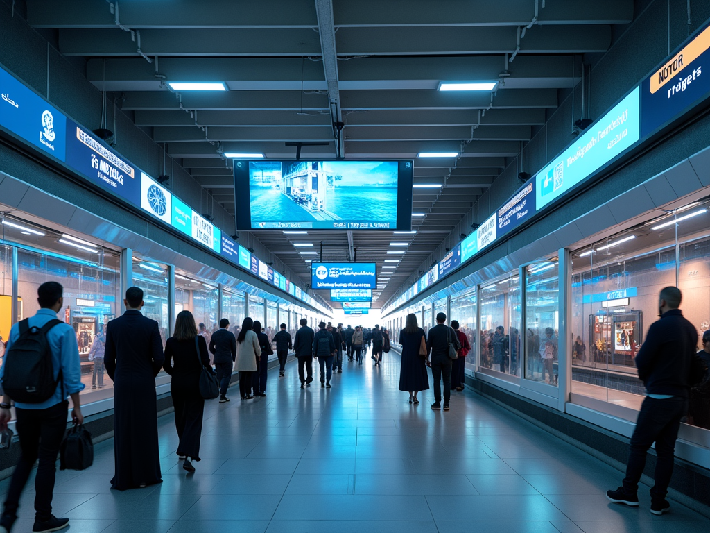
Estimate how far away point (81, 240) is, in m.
6.656
